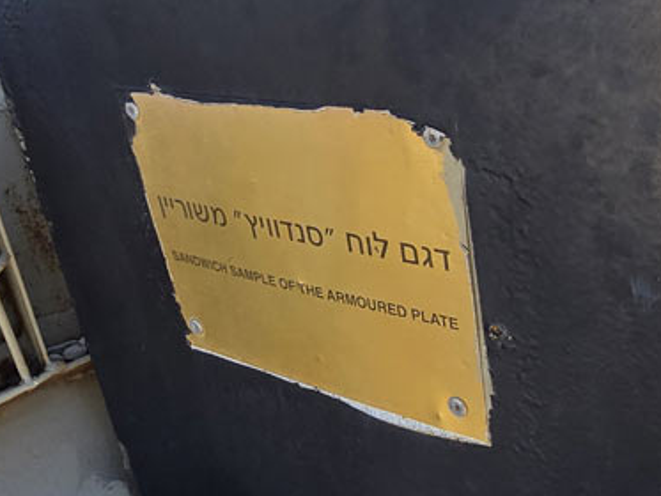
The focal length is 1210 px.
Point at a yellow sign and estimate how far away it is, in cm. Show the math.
Pixel: (319, 252)
Opposite edges: (132, 96), (489, 394)
Span in the image = sqrt((489 - 132)^2 + (394 - 96)^2) = 465 px
Actual span: about 19.7 cm
Distance = focal length * actual span / span in the image = 1210 * 19.7 / 465 = 51.3 cm
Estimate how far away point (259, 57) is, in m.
0.491
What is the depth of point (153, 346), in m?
0.631
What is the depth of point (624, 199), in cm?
42.2
